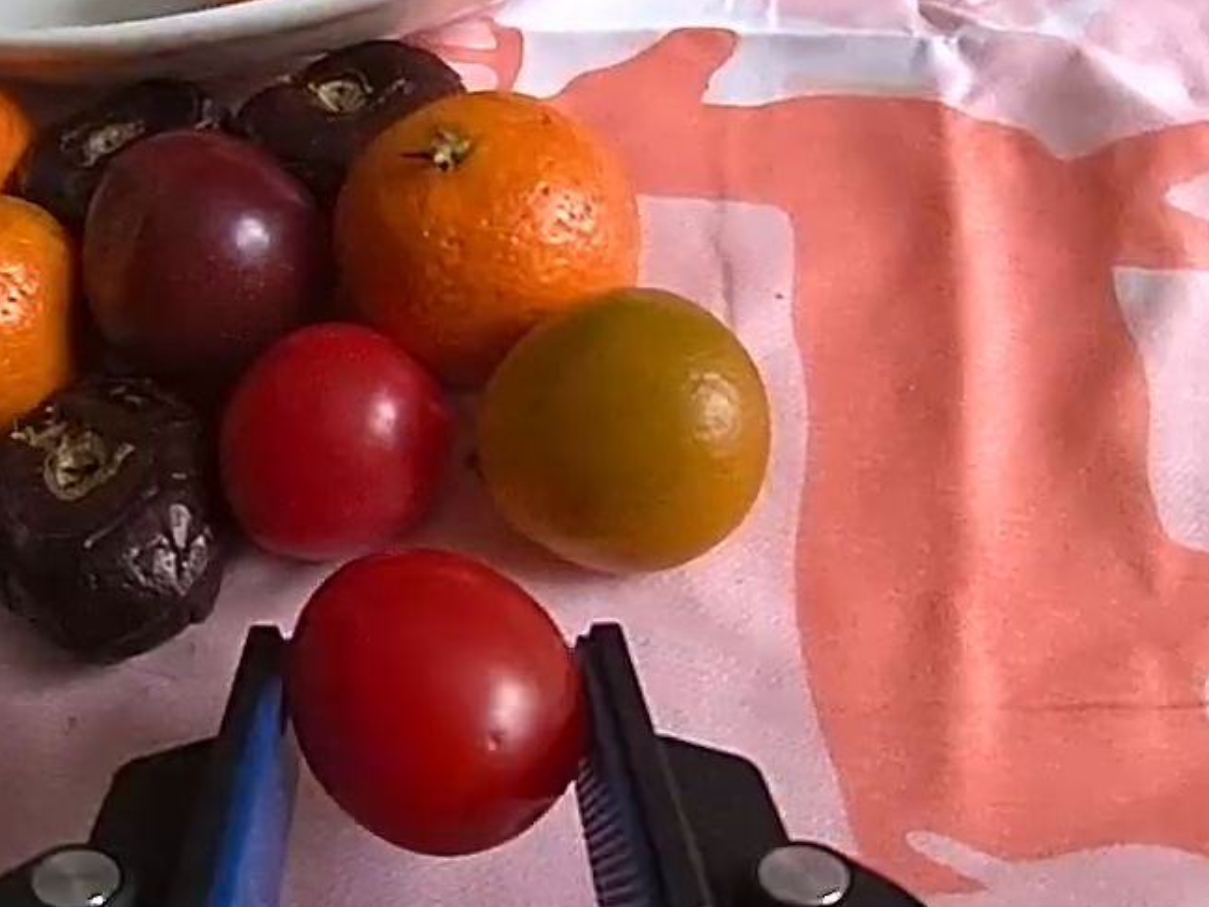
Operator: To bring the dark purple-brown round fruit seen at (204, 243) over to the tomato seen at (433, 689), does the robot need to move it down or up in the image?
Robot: Down.
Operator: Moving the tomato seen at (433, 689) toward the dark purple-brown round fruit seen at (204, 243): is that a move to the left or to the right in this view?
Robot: Left.
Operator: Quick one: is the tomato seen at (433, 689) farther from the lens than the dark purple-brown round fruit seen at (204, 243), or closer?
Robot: Closer.
